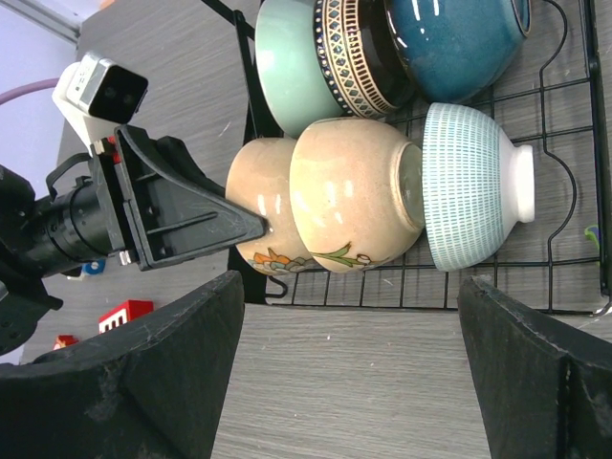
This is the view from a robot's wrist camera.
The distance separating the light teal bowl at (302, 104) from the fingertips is twenty-two centimetres.
